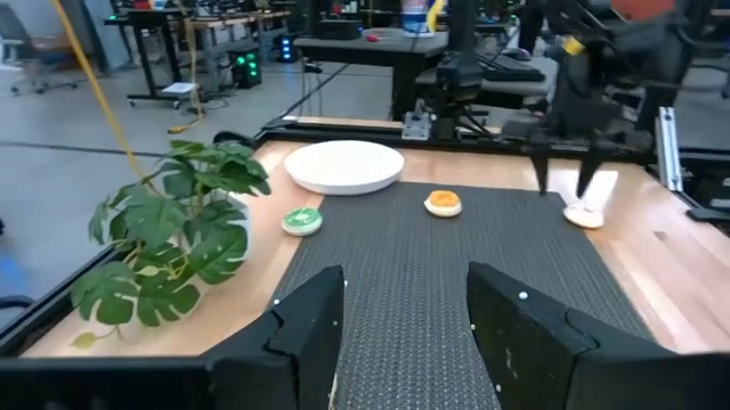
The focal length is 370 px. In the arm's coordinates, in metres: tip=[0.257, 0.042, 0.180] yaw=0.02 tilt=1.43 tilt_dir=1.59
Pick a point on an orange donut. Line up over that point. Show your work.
Orange donut: at (441, 198)
Where the gripper would land: below the image
Gap right in the image ≈ 0.094 m
Gap up in the image ≈ 0.379 m
Image right, in the arm's axes = (cos(yaw), sin(yaw)) = (cos(0.02), sin(0.02)) = (1.000, 0.020)
Image up, in the arm's axes = (-sin(yaw), cos(yaw)) = (-0.020, 1.000)
Move = gap right · image right + gap up · image up = 0.094 · (1.000, 0.020) + 0.379 · (-0.020, 1.000) = (0.086, 0.381) m
Goal = tip + move = (0.257, 0.042) + (0.086, 0.381) = (0.343, 0.423) m
Distance to move = √(0.086² + 0.381²) = 0.391 m
Already lined up (within 0.02 m)? 0.391 ≥ 0.02, so no
